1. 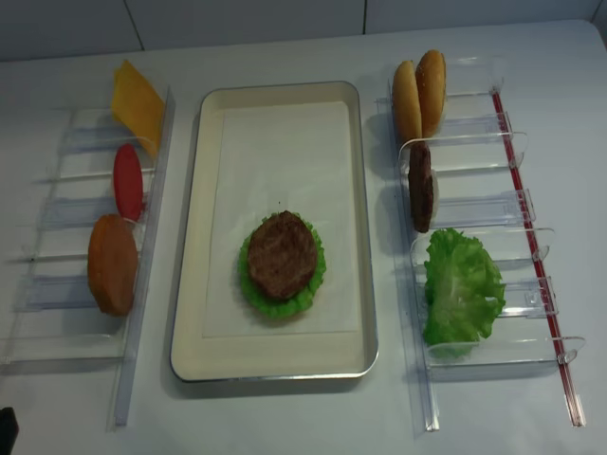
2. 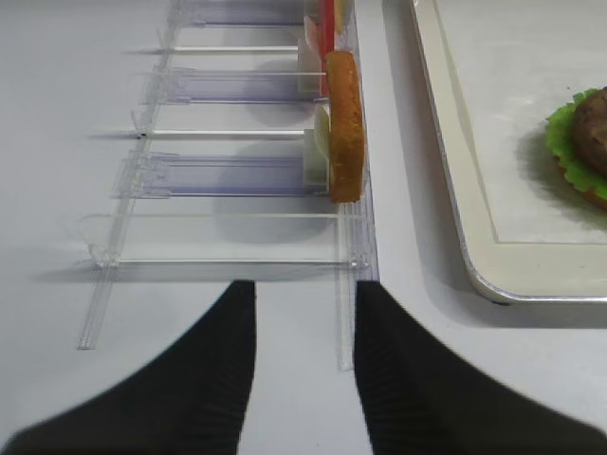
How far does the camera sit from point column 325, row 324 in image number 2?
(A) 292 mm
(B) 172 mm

A

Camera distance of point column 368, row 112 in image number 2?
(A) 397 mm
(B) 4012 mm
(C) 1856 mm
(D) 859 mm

A

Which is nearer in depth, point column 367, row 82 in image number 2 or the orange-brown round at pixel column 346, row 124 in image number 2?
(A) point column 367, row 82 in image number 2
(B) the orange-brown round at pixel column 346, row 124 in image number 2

B

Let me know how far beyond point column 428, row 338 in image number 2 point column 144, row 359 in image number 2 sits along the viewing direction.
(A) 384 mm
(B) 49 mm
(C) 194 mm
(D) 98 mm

C

